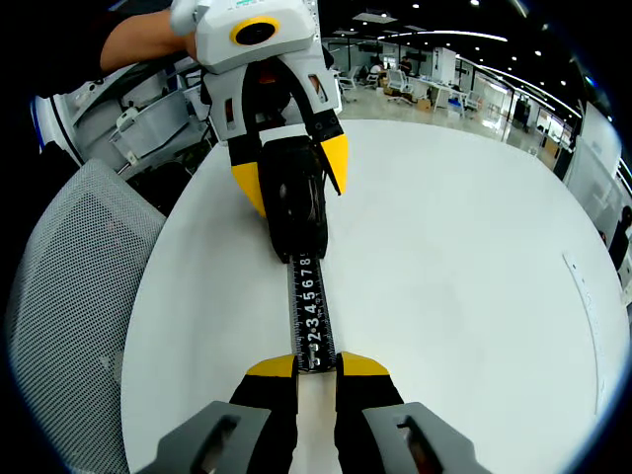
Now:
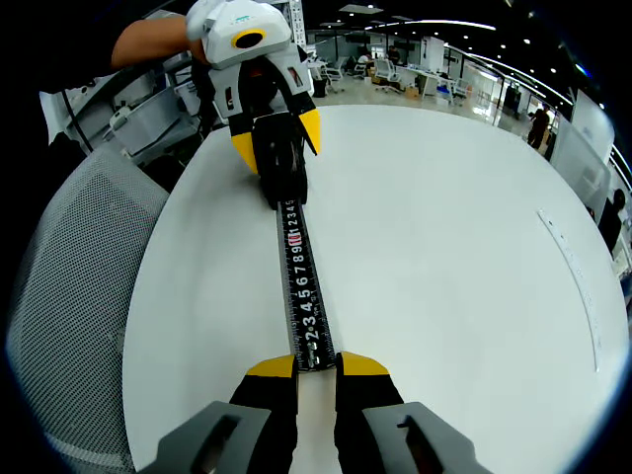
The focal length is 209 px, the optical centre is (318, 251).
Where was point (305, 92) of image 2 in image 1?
[330, 110]
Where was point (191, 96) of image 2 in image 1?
[199, 101]
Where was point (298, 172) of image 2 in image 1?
[318, 222]
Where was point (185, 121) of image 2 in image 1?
[194, 126]
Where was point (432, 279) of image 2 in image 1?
[464, 358]
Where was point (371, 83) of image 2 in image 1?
[383, 94]
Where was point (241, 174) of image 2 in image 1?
[246, 207]
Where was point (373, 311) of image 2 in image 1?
hidden
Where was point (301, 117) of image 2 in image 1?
[324, 144]
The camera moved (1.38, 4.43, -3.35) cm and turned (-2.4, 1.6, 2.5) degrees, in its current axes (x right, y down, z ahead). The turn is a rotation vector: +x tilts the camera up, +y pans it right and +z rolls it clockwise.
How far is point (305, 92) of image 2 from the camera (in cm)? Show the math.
Match in image 1: (330, 110)
Lens distortion: too large to triangulate
Depth by eye: about 16.3 cm
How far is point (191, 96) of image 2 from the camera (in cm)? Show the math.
Match in image 1: (199, 101)
Lens distortion: too large to triangulate
Depth by eye: about 78.2 cm
